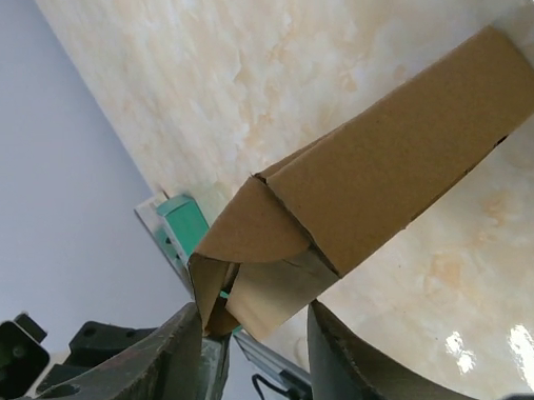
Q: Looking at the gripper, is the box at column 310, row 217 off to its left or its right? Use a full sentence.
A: Relative to my fingers, the box is on my right.
